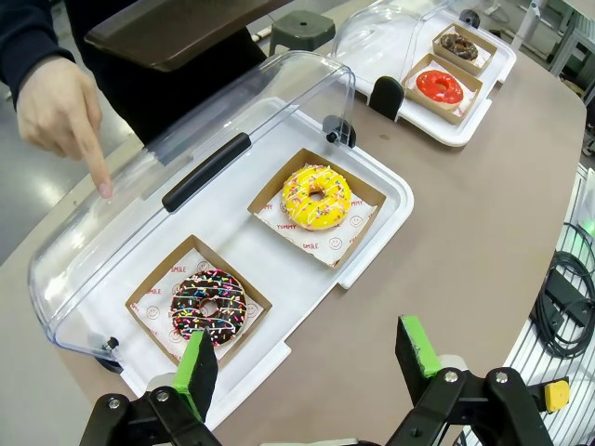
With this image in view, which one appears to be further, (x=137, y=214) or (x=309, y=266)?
(x=309, y=266)

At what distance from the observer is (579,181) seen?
0.68 metres

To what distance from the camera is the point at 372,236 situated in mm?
440

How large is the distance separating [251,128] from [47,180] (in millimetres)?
1979

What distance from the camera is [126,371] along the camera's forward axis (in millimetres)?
357

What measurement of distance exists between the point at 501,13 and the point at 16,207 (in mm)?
4212

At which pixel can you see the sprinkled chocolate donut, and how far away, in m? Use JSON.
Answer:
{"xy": [207, 308], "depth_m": 0.401}

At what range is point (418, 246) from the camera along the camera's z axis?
1.491ft

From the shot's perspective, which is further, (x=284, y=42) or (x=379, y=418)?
(x=284, y=42)

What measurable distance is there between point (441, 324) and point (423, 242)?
0.12 meters

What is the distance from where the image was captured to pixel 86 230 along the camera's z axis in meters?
0.27

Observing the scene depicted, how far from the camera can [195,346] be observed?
122mm

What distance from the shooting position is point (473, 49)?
0.60m

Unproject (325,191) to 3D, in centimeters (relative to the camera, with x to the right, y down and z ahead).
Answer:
(3.9, -4.8, 45.2)

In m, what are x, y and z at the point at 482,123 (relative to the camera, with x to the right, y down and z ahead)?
(0.358, -0.201, 0.558)

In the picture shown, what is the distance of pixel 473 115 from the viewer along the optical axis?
529 mm

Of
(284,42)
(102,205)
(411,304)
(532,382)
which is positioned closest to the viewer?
(102,205)

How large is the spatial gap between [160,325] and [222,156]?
0.813 feet
